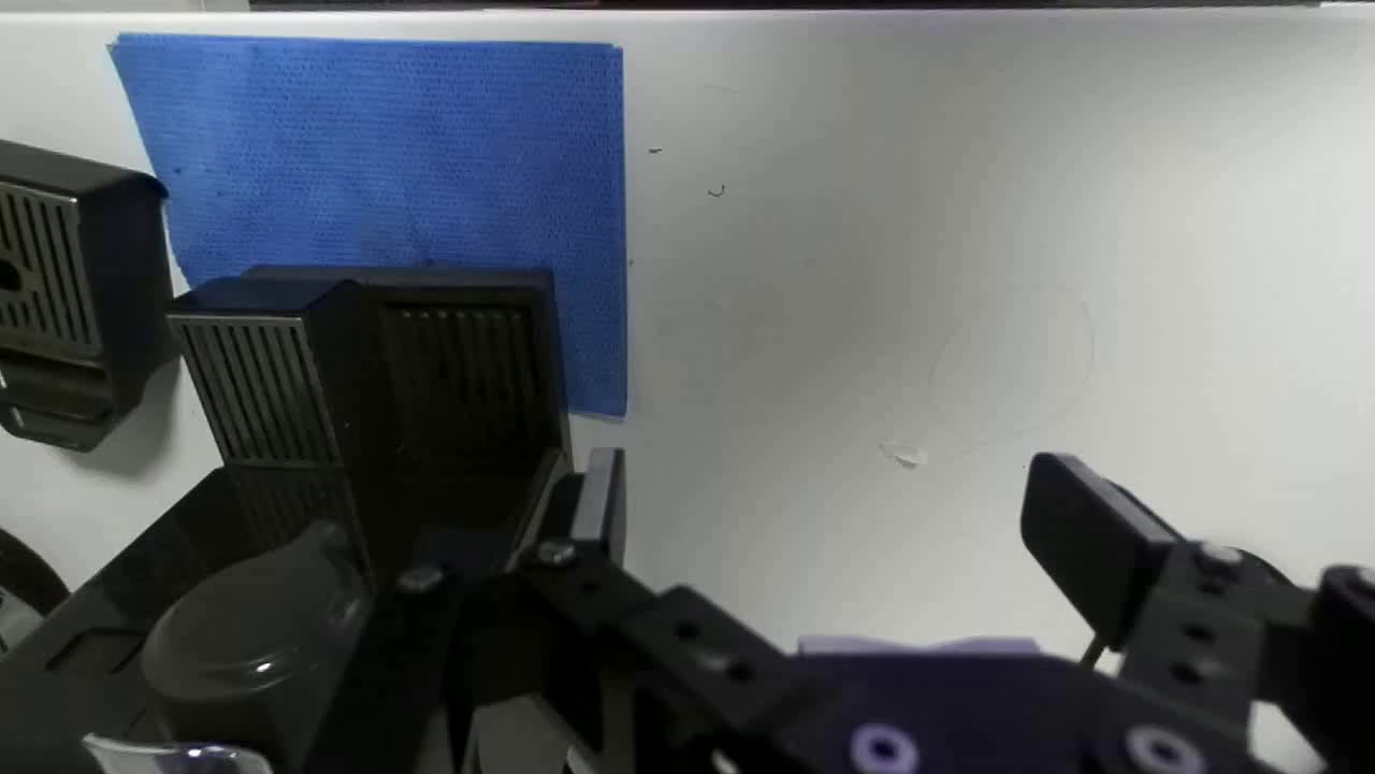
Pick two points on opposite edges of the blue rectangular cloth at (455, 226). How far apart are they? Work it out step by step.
Physical size ≈ 25.9 cm
Endpoints: (168, 221), (624, 230)
Size in pixels = √((624 − 168)² + (230 − 221)²) = 456 px
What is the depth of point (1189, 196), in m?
0.348
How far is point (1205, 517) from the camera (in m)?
0.427
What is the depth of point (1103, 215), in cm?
35.7
